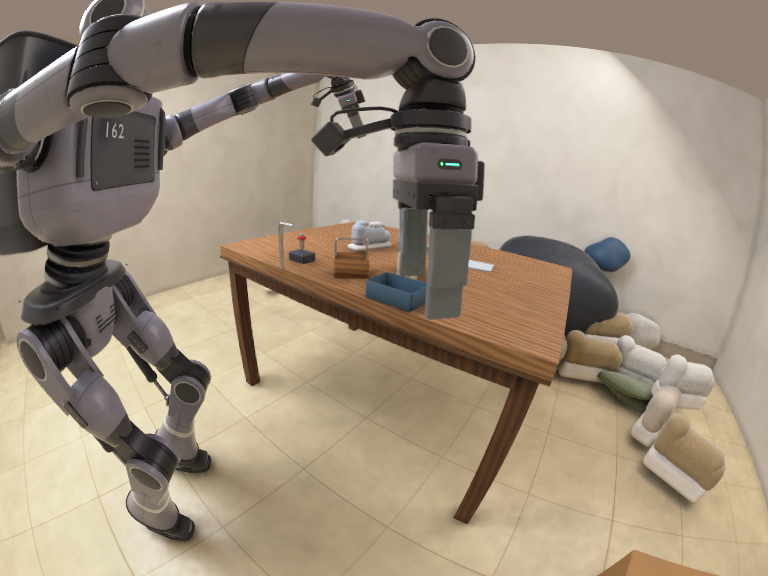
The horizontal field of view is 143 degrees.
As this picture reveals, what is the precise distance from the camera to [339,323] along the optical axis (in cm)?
208.1

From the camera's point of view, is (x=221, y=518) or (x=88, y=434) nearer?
(x=221, y=518)

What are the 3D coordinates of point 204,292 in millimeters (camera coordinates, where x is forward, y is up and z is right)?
(2373, -39, -1569)

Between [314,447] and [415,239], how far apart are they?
1.064m

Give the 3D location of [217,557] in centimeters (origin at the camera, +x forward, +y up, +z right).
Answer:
(56.9, -80.8, -49.9)

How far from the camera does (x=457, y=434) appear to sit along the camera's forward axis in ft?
3.910

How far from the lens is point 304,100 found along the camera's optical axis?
116.76 inches

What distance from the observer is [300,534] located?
71.8cm

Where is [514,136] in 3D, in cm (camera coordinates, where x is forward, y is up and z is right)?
(210.0, 121.2, 104.4)

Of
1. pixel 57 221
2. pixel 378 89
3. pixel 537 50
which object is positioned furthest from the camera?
pixel 378 89

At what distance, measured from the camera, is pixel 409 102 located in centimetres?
21.4

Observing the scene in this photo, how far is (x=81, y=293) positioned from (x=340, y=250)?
2.898 feet

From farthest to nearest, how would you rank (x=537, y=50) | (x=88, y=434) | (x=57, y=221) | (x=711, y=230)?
(x=537, y=50), (x=711, y=230), (x=88, y=434), (x=57, y=221)

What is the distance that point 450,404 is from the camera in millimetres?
1378

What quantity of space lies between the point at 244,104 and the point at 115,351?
1744mm

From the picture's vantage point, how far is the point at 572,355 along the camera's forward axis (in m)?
1.491

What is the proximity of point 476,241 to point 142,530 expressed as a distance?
8.685 ft

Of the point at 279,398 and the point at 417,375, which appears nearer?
the point at 279,398

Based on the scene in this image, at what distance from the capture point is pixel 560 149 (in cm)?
192.1

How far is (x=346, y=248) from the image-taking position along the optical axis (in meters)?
1.188

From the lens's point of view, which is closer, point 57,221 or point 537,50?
point 57,221

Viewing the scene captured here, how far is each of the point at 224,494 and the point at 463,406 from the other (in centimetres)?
110.4

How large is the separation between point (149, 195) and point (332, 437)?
1.070 metres
